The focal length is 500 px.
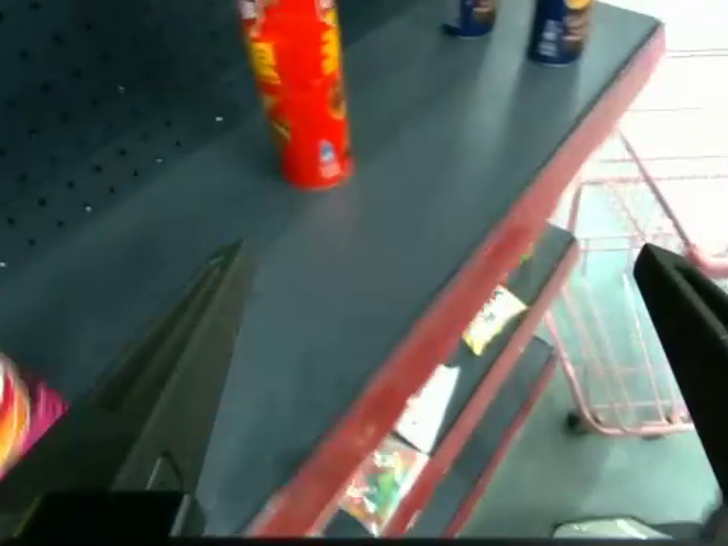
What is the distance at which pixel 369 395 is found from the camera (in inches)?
12.66

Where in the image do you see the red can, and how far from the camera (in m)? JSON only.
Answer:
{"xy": [290, 91], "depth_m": 0.380}

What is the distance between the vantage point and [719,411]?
0.281 feet

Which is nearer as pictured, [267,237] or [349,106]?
[267,237]

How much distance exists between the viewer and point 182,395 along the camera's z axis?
8.9 cm

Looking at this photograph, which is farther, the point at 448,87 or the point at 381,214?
the point at 448,87

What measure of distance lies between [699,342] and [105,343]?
375mm

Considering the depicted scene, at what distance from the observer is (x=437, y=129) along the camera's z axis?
48.7 cm

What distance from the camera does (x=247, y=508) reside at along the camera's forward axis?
287 millimetres

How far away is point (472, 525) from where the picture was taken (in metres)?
1.086

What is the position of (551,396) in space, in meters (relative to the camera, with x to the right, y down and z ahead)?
(0.484, 0.320, 1.233)

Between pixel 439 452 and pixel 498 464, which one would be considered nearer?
pixel 439 452

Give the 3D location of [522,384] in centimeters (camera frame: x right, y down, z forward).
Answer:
(38.2, 26.9, 115.7)

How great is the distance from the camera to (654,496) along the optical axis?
1109 mm

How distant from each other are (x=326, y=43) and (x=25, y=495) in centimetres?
35.0

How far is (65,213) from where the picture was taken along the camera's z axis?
43.9cm

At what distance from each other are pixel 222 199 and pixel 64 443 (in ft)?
1.310

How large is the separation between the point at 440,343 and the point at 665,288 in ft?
0.857
